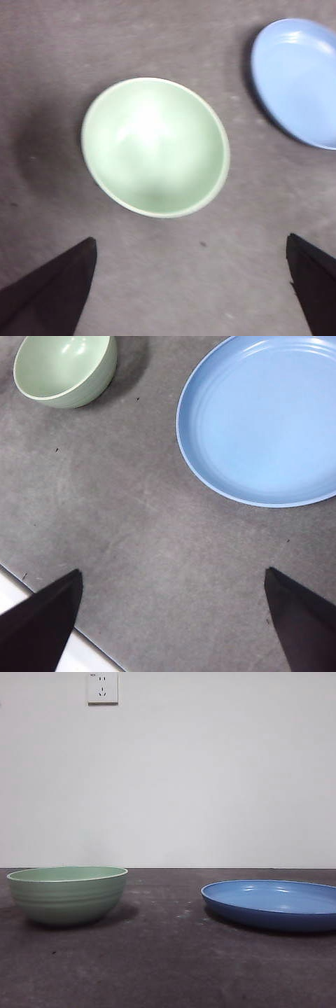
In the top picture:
fingertips to the plate at column 313, row 83 under 0.3 m? no
The bowl at column 154, row 146, left of the hand or right of it? left
The bowl at column 154, row 146 — how far ahead of the fingertips along the approach axis (meters)? 0.231
